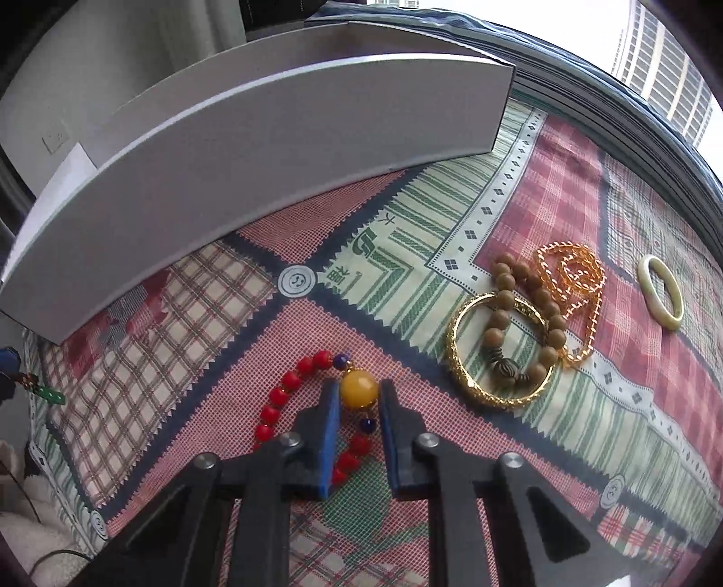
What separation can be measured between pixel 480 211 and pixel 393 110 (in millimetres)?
96

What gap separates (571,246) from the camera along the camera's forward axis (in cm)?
15.8

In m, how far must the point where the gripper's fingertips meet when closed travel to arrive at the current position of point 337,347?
0.027

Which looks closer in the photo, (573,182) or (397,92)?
(397,92)

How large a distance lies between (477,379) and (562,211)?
177mm

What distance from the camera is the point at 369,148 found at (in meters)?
0.175

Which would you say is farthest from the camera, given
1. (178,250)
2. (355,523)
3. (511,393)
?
(178,250)

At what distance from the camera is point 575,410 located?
0.117 m

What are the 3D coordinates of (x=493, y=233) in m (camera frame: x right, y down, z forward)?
(0.096, -0.056, 0.174)

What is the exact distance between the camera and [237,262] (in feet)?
0.563

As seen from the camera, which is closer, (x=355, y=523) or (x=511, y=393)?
(x=355, y=523)

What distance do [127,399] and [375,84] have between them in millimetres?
260

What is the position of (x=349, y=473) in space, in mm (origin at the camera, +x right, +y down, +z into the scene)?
(-4, 76, 115)

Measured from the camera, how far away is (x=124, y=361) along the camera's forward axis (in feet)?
0.474

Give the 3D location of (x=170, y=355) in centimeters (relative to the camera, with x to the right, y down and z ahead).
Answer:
(-11.9, 2.7, 14.6)

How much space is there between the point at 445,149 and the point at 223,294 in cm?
20.7

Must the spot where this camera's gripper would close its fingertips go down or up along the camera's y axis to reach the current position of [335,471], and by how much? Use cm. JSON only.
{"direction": "down", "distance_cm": 3.7}

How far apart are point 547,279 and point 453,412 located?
0.337 ft

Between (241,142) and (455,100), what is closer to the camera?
(241,142)

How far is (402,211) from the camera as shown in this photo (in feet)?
0.601

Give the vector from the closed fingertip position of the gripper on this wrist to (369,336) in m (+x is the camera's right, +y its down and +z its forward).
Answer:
(0.005, -0.024, 0.017)

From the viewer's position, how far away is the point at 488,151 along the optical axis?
0.217 metres

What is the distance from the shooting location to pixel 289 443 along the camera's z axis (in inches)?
3.06

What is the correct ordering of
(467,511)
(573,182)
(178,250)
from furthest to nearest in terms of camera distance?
1. (573,182)
2. (178,250)
3. (467,511)

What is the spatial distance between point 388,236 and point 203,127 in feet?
0.435

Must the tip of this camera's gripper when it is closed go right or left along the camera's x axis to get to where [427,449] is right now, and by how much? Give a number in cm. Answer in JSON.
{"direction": "right", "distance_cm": 2.0}

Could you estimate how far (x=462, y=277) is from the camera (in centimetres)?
15.9
